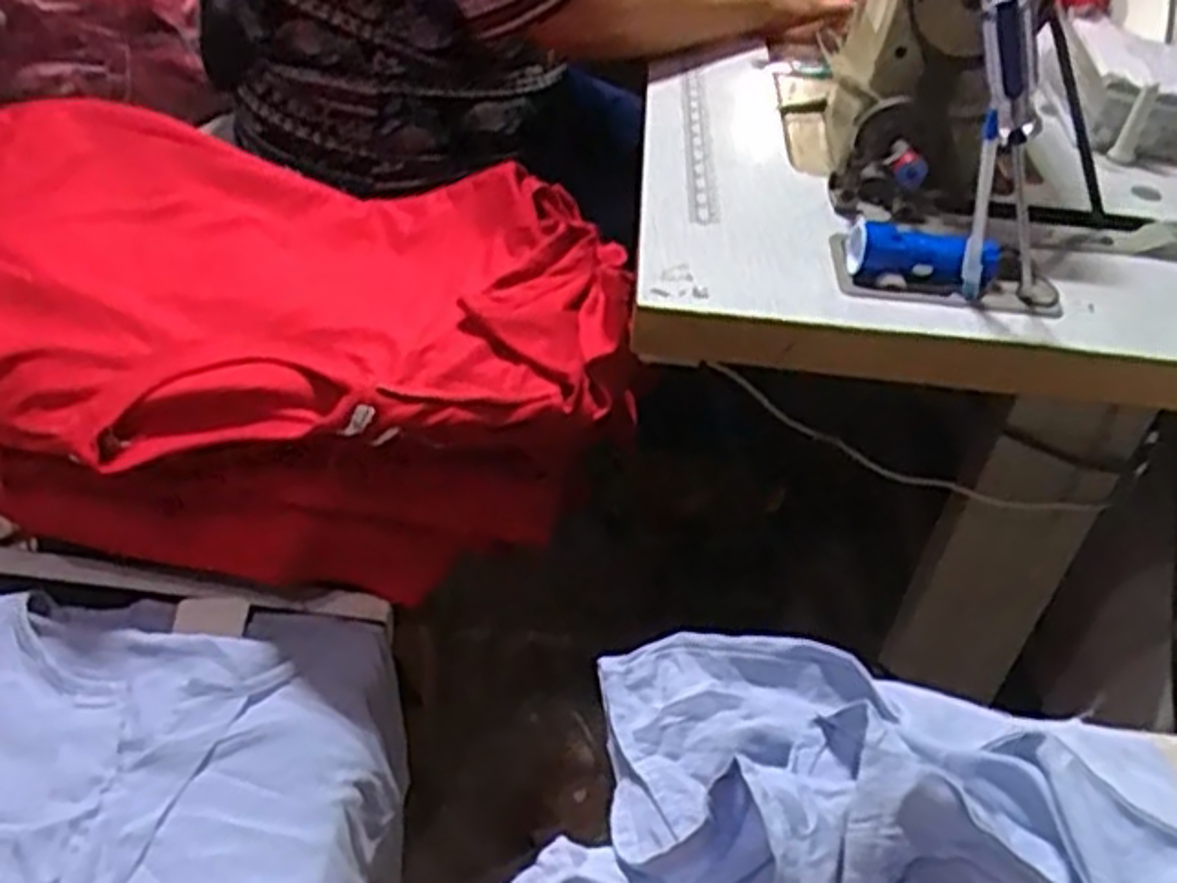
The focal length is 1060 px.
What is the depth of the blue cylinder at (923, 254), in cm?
70.3
